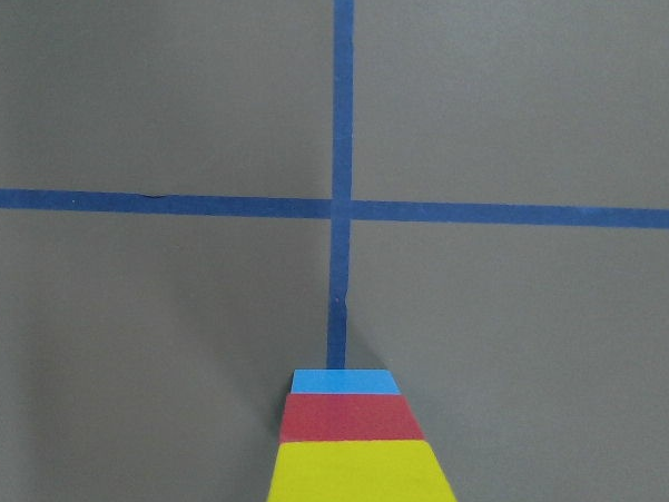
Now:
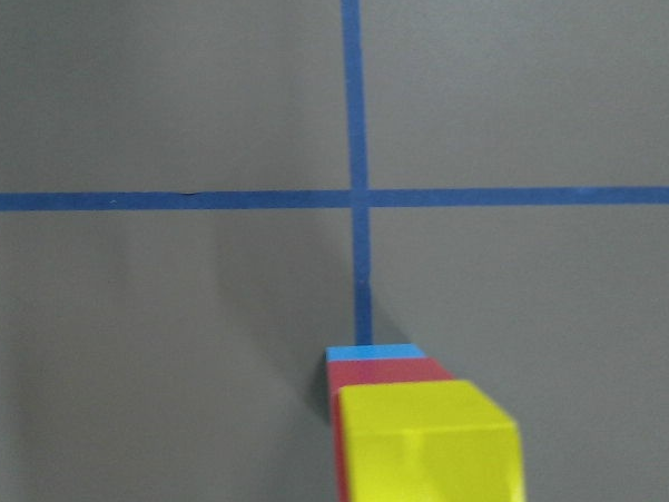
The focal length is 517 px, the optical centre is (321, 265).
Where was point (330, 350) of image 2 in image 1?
[297, 373]
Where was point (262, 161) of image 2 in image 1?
[235, 164]
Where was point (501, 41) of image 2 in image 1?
[507, 41]
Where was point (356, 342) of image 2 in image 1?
[327, 364]
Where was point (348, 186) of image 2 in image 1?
[330, 195]
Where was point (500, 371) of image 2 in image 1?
[483, 402]
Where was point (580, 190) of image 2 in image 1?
[584, 212]
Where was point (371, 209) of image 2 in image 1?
[353, 222]
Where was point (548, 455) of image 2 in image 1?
[529, 493]
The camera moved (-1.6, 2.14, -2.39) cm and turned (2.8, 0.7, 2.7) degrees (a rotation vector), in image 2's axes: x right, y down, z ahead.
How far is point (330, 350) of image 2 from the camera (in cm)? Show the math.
Same point in image 1: (297, 373)
Lens distortion: small
Without the rotation = (297, 373) rotated by (-2.8, -0.7, -2.7) degrees = (296, 401)
Shift in y = 401 − 350 = 51 px
Pixels from centre = 401 − 265 = 136 px
Depth = (focal length × move down − pixels from centre × move ahead) / shift = (517 × 2.14 − 136 × (-2.39)) / 51 = (1106.38 − (-325.04)) / 51 = 1431.42 / 51 = 28.1 cm
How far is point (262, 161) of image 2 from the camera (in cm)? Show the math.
Same point in image 1: (235, 164)
Lens distortion: small
Without the rotation = (235, 164) rotated by (-2.8, -0.7, -2.7) degrees = (225, 194)
Shift in x = 225 − 262 = -37 px
Pixels from centre = 225 − 321 = -96 px
Depth = (focal length × move right − pixels from centre × move ahead) / shift = (517 × (-1.6) − (-96) × (-2.39)) / (-37) = (-827.2 − 229.44) / (-37) = -1056.64 / (-37) = 28.6 cm
